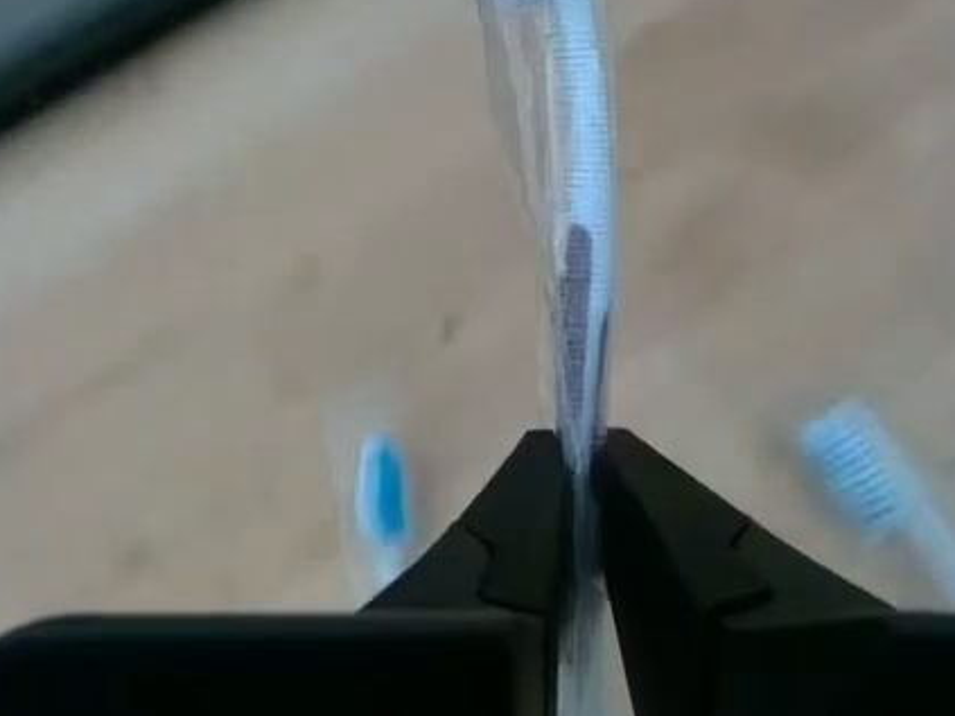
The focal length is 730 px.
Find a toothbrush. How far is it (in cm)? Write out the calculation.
Position in the image: (856, 459)
Endpoints: (873, 538), (928, 499)
Size in pixels = √((928 - 873)² + (538 - 499)²) = 67 px
Physical size ≈ 1.7 cm
Distance from the camera = focal length · physical size / size in pixels = 730 · 1.7 / 67 = 18.5 cm
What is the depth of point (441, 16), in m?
0.26
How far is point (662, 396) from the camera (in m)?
0.20
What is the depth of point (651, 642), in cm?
7.6
